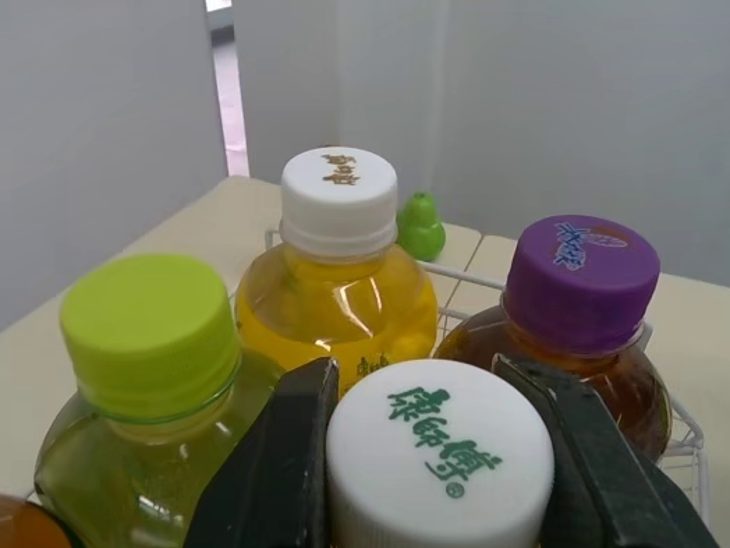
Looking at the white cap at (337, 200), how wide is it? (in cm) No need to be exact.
about 3 centimetres
